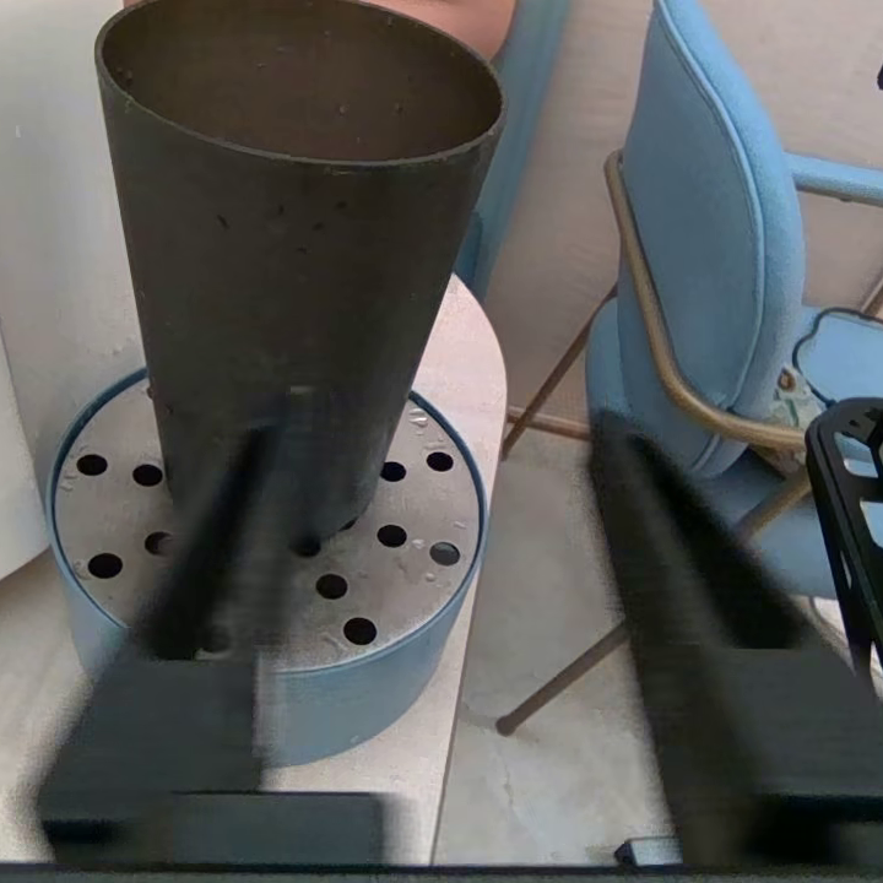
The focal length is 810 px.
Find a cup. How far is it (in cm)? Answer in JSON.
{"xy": [297, 269], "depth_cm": 13.9}
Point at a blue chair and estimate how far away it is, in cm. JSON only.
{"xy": [714, 245], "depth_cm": 62.4}
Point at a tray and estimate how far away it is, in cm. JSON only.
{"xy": [320, 710], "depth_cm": 20.2}
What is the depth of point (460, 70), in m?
0.163
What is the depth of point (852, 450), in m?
0.433
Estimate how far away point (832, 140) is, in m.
1.042
